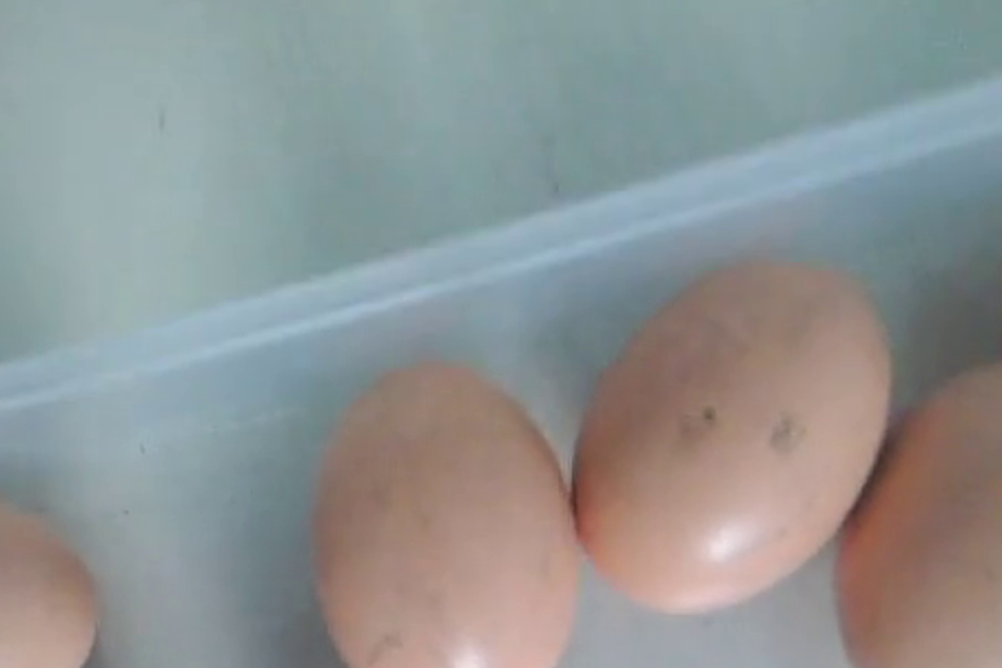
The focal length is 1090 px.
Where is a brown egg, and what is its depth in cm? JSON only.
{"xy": [732, 427], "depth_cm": 16.0}
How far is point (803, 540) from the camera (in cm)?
16.4
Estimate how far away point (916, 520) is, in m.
0.163
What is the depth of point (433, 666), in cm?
15.9
